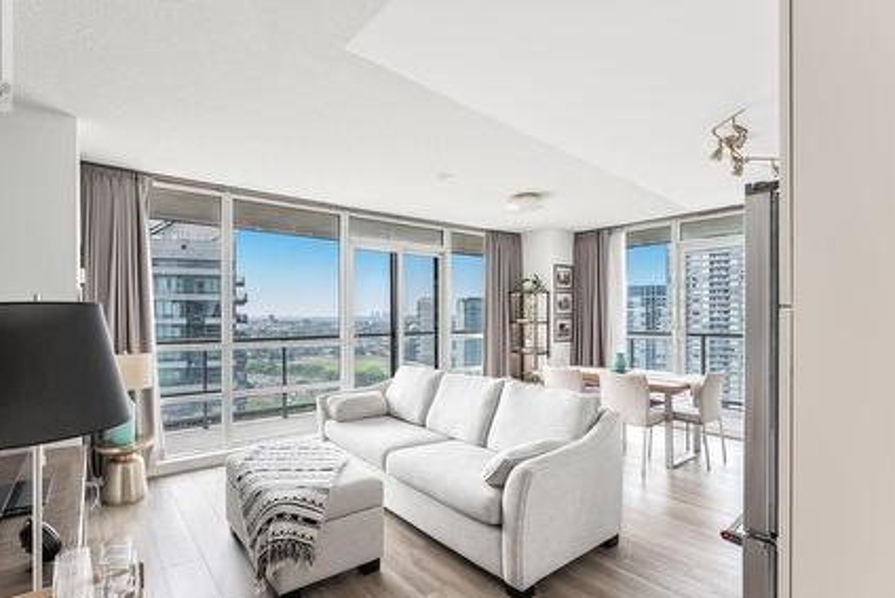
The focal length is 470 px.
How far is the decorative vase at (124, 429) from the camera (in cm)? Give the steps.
Edge pixels: (134, 401), (105, 445)
Actual span ≈ 37.8 cm
Span in the image = √((134 − 105)² + (445 − 401)²) = 53 px
Depth = focal length × actual span / span in the image = 470 × 37.8 / 53 = 335.2 cm
